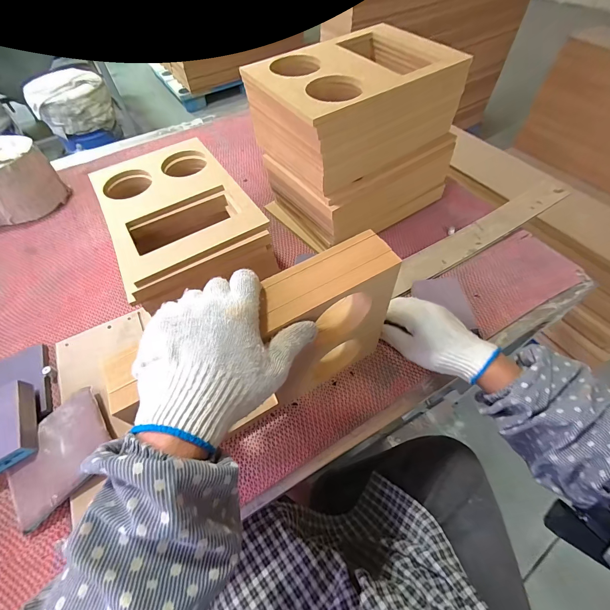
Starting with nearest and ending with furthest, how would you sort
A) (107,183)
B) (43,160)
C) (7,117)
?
(107,183)
(43,160)
(7,117)

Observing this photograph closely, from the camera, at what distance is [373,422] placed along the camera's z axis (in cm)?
40.4

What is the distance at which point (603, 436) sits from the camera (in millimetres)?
287

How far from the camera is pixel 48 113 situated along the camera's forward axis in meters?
1.28

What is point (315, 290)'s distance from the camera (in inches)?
11.76

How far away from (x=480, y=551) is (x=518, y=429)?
0.733ft

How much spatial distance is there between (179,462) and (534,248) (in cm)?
61.8

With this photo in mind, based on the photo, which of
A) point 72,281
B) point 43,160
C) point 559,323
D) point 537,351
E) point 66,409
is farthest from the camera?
point 559,323

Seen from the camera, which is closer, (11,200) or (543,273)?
(543,273)

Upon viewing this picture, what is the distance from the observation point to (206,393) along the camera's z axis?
0.700 feet

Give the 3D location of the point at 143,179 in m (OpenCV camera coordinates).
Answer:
(-0.263, -0.206, 0.510)

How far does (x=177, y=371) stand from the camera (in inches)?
8.73

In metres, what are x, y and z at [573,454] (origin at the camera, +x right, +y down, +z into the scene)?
(0.253, 0.141, 0.294)

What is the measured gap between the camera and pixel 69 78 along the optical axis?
127.2 cm

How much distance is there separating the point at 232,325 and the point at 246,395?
0.177 feet

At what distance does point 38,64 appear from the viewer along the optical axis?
1.85 metres

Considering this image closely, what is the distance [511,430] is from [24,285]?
0.77m

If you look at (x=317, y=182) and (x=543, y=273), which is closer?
(x=317, y=182)

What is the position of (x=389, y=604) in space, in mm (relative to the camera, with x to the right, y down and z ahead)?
(102, 361, 376)

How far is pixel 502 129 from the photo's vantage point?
5.184ft

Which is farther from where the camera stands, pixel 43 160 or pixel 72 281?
pixel 43 160

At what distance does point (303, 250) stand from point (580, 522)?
514 mm

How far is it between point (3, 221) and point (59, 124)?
3.232 ft
